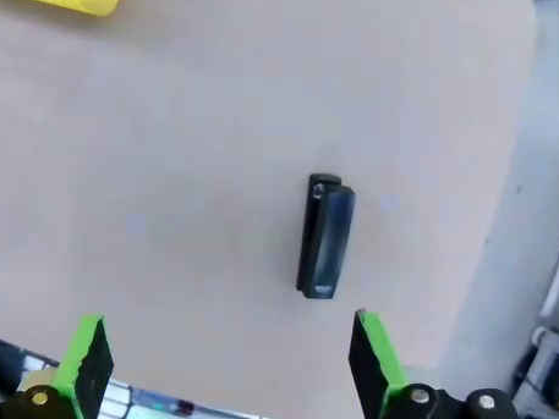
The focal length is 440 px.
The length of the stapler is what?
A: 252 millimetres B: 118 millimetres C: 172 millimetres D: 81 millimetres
B
